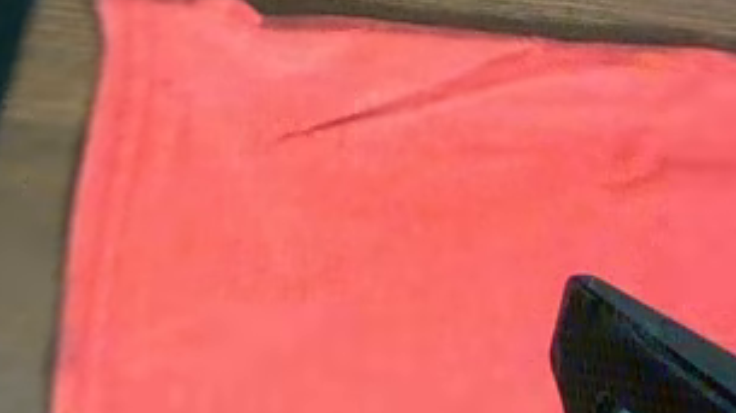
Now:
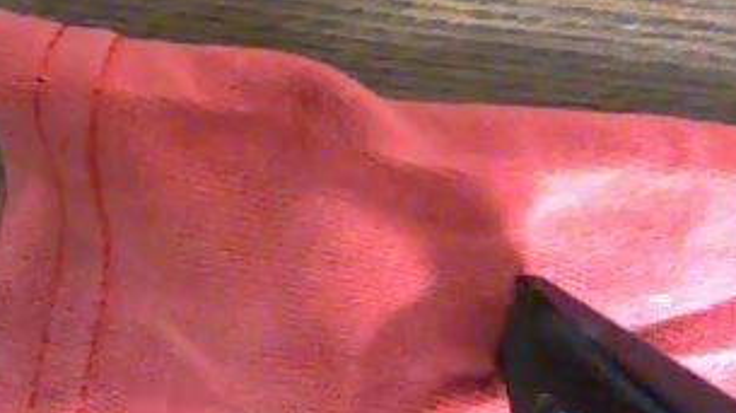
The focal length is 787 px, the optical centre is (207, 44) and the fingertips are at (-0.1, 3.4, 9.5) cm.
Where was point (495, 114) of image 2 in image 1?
[301, 18]
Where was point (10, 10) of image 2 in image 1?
out of view
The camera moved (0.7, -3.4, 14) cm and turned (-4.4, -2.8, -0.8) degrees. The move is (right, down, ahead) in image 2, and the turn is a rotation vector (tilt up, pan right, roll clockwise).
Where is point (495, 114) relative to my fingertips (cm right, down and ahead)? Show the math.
Same point in image 1: (301, 18)
Lens distortion: small
With the camera's turn undone = (301, 18) rotated by (4.4, 2.8, 0.8) degrees = (342, -42)
Parallax in y = -42 - 114 = -156 px
Pixels from centre = -42 - 44 = -86 px
Depth = (focal length * move down - pixels from centre * move ahead) / parallax = (787 * (-3.4) - (-86) * 14) / (-156) = (-2675.8 - (-1204)) / (-156) = -1471.8 / (-156) = 9.4 cm
Right of the camera = (x - centre x) * depth / focal length = (495 - 207) * 9.4 / 787 = 3.4 cm
Down from the camera = (y - centre y) * depth / focal length = (114 - 44) * 9.4 / 787 = 0.8 cm
Offset = (right, down, depth) - fingertips = (3.4, 0.8, 9.4) - (-0.1, 3.4, 9.5) = (3.5, -2.6, -0.1) cm
Between the fingers? no
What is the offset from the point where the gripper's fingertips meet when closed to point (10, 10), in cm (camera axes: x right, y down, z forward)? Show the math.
Same point in image 1: out of view, so can't triangulate
Depth ≈ 10.5 cm
Right of the camera = (x - centre x) * depth / focal length = (10 - 207) * 10.5 / 787 = -2.6 cm
Down from the camera = (y - centre y) * depth / focal length = (10 - 44) * 10.5 / 787 = -0.5 cm
Offset = (right, down, depth) - fingertips = (-2.6, -0.5, 10.5) - (-0.1, 3.4, 9.5) = (-2.5, -3.9, 1.0) cm
Between the fingers? no
